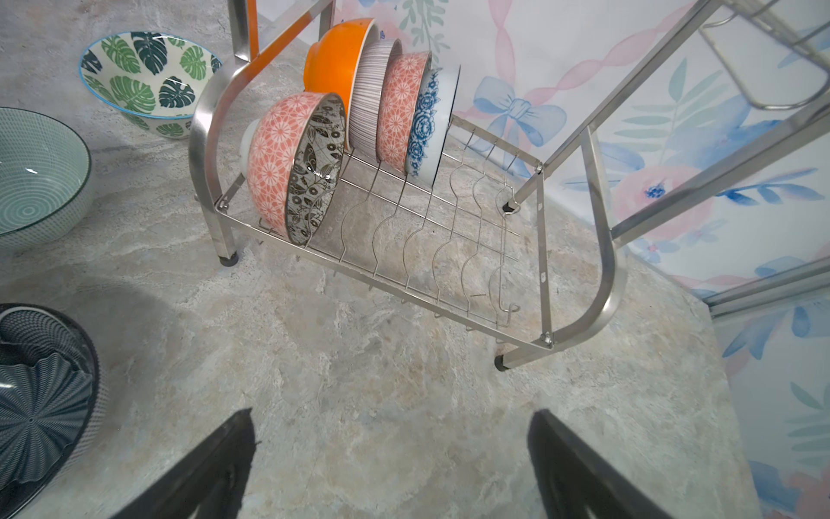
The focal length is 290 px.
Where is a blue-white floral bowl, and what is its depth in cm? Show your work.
Pixel: (439, 83)
Edges: (413, 121), (448, 129)
Size in pixels = √((448 - 413)² + (129 - 121)²) = 36 px
Real size ≈ 3.4 cm
Distance from the camera = focal length · real size / size in pixels = 290 · 3.4 / 36 = 27.4 cm
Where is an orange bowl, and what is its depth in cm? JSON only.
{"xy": [333, 58], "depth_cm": 26.0}
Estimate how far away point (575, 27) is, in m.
0.373
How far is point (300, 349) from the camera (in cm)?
27.0
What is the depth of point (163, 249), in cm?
27.1
